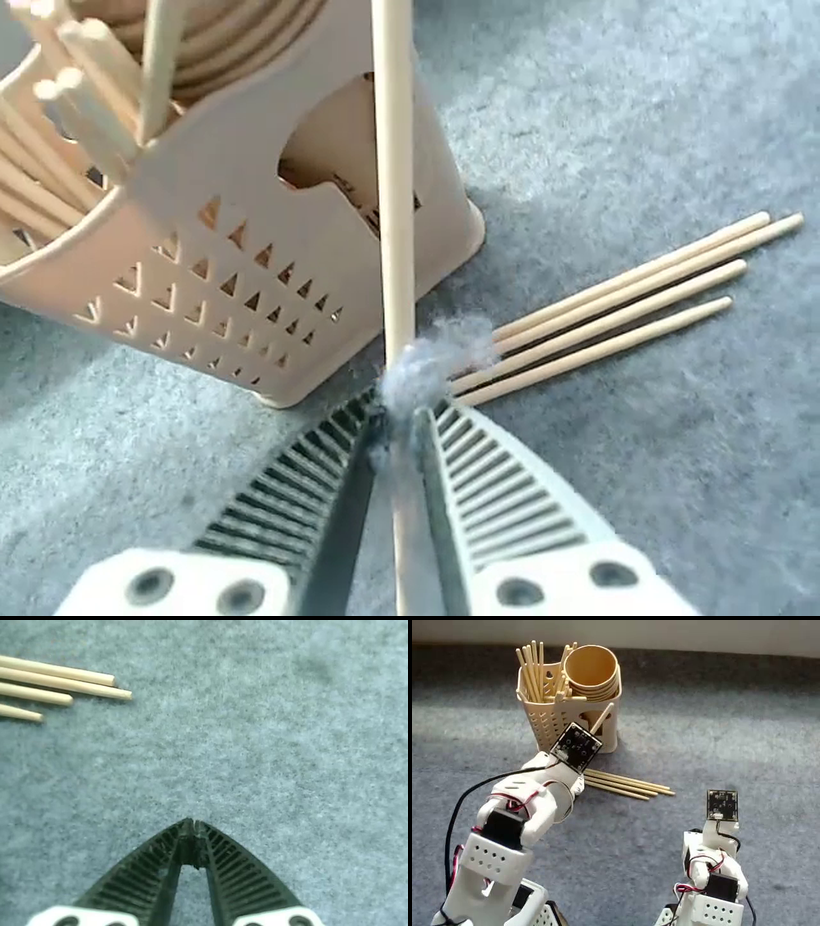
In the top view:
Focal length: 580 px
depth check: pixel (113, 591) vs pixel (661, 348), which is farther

pixel (661, 348)

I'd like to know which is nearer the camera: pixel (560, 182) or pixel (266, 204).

pixel (266, 204)

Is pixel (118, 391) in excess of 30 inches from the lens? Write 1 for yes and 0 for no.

0

